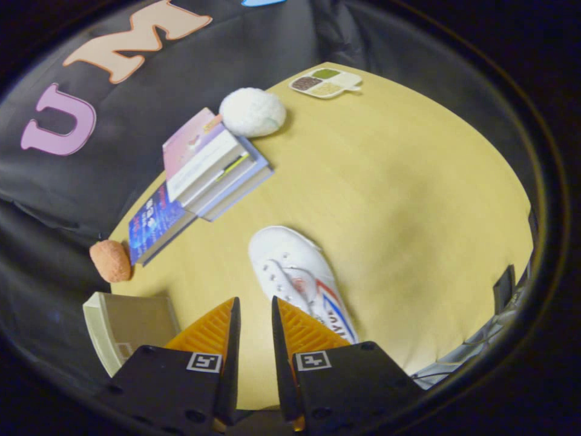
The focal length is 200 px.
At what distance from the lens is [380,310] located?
225 millimetres

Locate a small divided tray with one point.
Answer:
(327,83)

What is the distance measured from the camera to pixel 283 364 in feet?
0.20

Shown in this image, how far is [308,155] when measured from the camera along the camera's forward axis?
335 mm

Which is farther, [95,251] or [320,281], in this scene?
[95,251]

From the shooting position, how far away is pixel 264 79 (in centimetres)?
47.7

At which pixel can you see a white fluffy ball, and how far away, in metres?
[252,112], 0.306 metres

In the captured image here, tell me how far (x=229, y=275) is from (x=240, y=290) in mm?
37

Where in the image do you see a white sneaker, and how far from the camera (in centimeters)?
[298, 273], 25.7 centimeters

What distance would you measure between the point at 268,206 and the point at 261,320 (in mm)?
215

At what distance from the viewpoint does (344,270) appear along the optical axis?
0.857 feet

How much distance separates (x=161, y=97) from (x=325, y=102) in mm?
449

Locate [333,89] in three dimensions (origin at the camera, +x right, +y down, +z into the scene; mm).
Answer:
(116, -338, 359)

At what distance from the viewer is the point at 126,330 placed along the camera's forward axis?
0.19m

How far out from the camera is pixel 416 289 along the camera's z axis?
8.57 inches

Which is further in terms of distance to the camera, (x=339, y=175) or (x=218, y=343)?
(x=339, y=175)

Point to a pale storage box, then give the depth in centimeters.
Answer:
(126, 321), 20.4 centimeters

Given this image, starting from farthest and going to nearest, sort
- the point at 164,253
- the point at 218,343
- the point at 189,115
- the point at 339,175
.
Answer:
1. the point at 189,115
2. the point at 164,253
3. the point at 339,175
4. the point at 218,343

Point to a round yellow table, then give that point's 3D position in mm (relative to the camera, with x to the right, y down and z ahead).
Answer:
[411,200], at (184, -32, 260)

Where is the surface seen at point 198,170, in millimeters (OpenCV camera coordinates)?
(-145, -90, 287)

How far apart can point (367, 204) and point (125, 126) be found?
26.61 inches

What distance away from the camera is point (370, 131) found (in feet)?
1.03
